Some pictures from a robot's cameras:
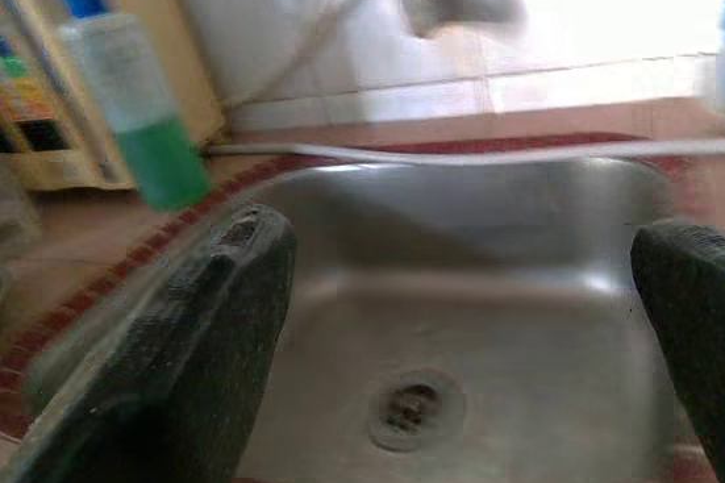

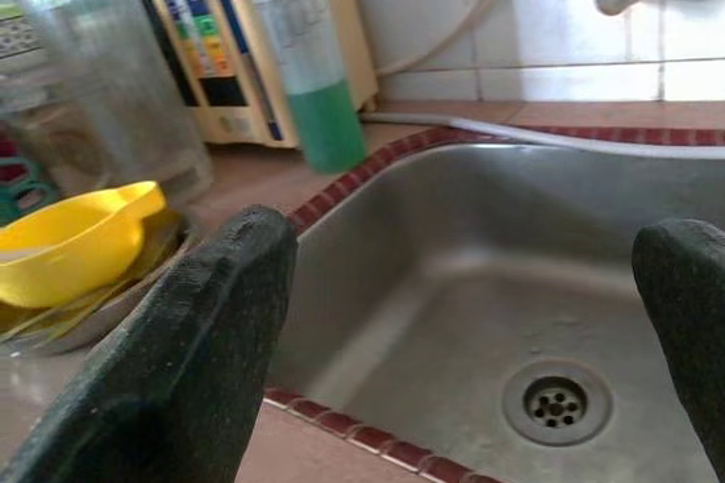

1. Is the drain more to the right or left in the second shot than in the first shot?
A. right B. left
A
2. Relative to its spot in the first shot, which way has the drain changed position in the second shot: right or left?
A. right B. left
A
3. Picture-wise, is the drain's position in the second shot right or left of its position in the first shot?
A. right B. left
A
